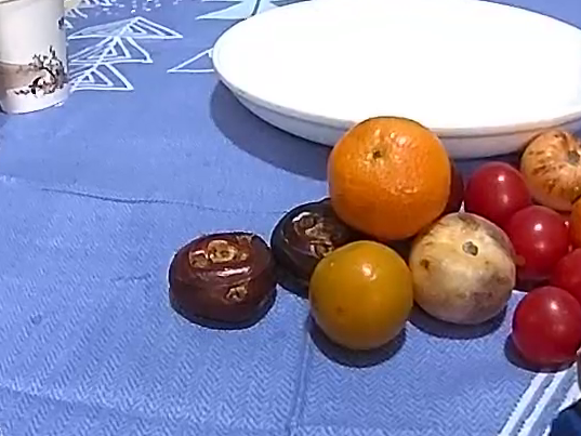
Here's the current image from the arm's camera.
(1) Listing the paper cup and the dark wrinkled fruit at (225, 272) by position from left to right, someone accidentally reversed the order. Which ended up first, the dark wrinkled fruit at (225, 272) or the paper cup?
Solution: The dark wrinkled fruit
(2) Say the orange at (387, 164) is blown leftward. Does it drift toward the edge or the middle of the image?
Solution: The middle
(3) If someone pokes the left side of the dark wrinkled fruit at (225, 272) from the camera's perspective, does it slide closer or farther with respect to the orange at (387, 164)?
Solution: Closer
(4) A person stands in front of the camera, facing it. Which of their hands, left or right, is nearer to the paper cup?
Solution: Right
